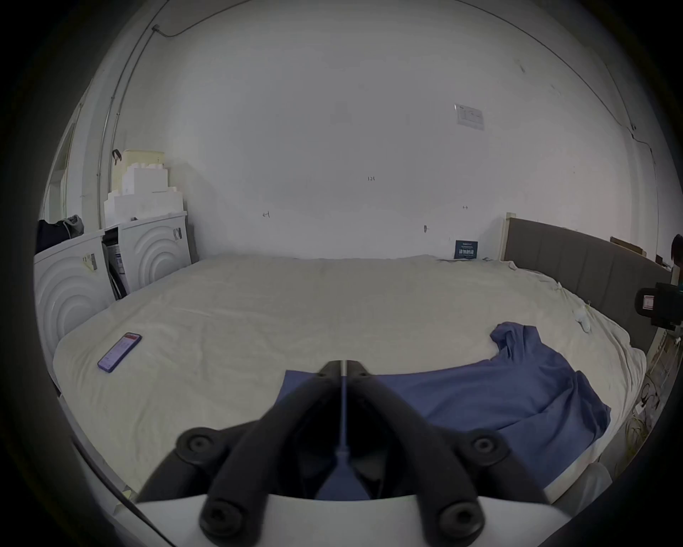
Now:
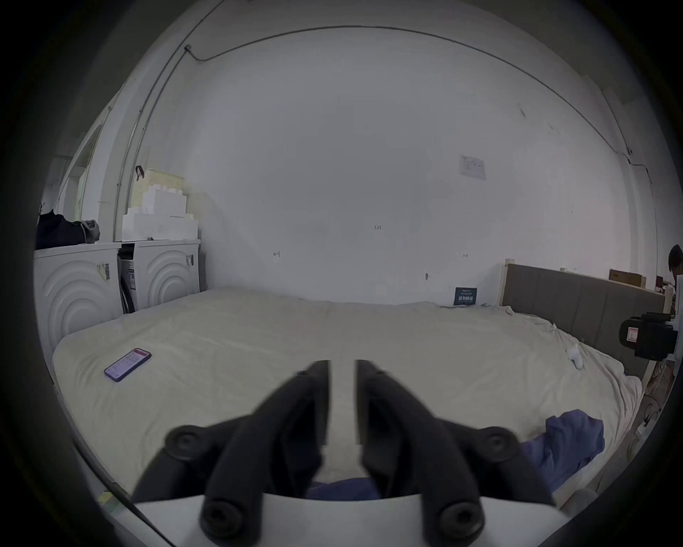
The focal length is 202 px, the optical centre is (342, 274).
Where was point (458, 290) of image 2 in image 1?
[458, 243]
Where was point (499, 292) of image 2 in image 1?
[501, 246]
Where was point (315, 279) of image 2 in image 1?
[308, 237]
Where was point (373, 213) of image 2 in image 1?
[365, 164]
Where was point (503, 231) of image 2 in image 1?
[504, 184]
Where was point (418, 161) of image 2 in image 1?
[411, 109]
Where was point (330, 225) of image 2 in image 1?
[320, 180]
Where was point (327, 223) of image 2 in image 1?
[317, 177]
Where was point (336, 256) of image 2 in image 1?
[328, 211]
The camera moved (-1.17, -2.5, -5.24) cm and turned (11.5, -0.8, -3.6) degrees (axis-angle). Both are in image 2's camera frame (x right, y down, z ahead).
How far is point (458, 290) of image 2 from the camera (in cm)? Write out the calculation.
Same point in image 1: (458, 243)
Lens distortion: too large to triangulate
Depth: about 120.9 cm
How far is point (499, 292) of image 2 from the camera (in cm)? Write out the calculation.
Same point in image 1: (501, 246)
Lens distortion: too large to triangulate
Depth: about 114.1 cm
